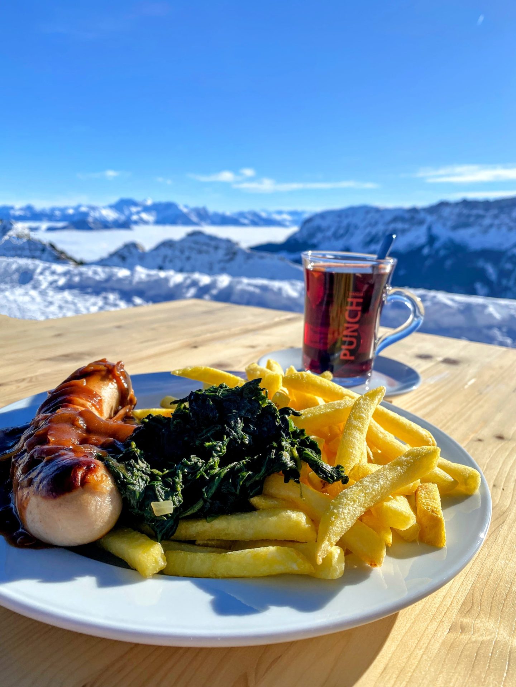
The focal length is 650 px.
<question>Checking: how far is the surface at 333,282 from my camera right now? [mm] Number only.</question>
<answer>469</answer>
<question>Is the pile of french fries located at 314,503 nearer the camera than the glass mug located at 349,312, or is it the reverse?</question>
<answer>pile of french fries</answer>
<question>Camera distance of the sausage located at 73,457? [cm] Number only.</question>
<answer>27.1</answer>
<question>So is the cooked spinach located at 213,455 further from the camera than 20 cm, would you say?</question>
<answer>yep</answer>
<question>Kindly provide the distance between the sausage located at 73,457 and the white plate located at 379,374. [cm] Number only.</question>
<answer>31.0</answer>
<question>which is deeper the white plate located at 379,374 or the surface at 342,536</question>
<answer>white plate located at 379,374</answer>
